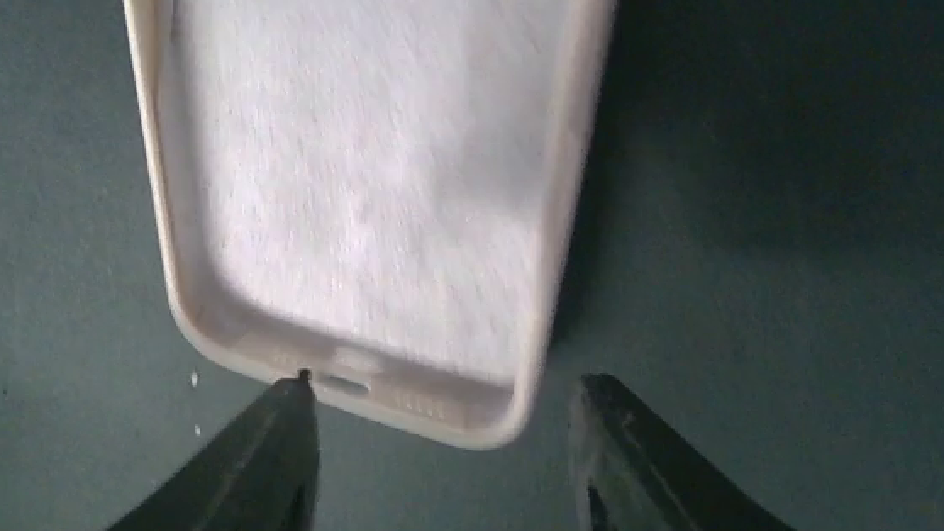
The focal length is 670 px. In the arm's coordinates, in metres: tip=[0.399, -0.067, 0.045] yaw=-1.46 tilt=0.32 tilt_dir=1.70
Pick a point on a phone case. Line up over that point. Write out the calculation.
Phone case: at (373, 92)
Where the gripper would land: (493, 295)
Error right in the image ≈ -0.022 m
Error up in the image ≈ 0.036 m
Image right, in the arm's axes = (cos(yaw), sin(yaw)) = (cos(-1.46), sin(-1.46)) = (0.111, -0.994)
Image up, in the arm's axes = (-sin(yaw), cos(yaw)) = (0.994, 0.111)
Move = error right × image right + error up × image up = -0.022 × (0.111, -0.994) + 0.036 × (0.994, 0.111) = (0.033, 0.026) m
New position = tip + move = (0.399, -0.067) + (0.033, 0.026) = (0.432, -0.041) m
Length of the move = √(0.033² + 0.026²) = 0.042 m
Lined up to begin with (within 0.02 m)? 0.042 ≥ 0.02, so no
